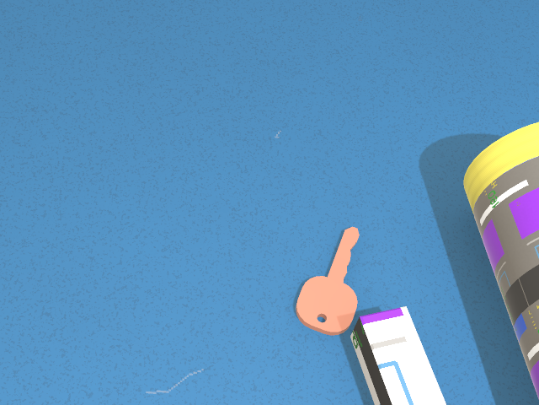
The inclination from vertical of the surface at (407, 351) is 90 degrees.
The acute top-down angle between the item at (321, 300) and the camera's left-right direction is 70 degrees.
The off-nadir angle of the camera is 34 degrees.
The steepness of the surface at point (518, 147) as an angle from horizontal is 42 degrees.
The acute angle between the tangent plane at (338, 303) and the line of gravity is 90 degrees.
